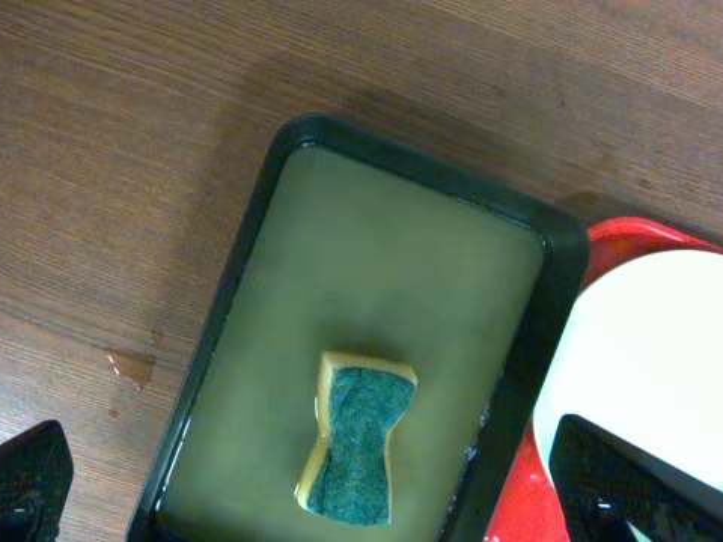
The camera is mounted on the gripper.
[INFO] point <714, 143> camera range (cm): 34.6
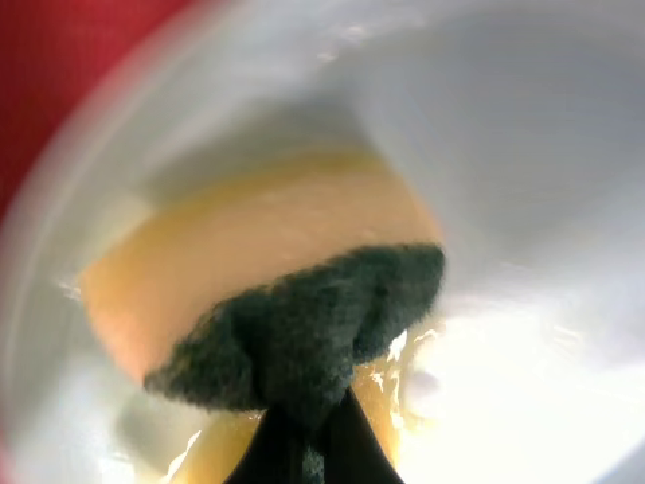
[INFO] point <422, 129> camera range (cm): 7.7
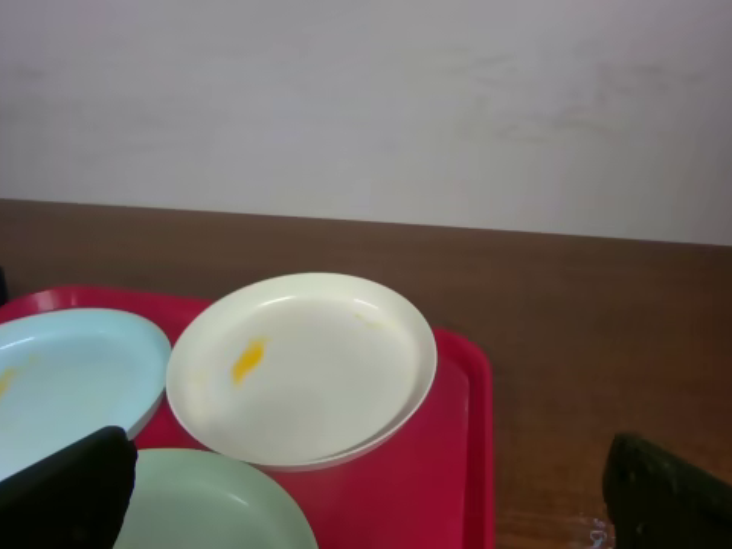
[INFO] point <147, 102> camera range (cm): 61.3
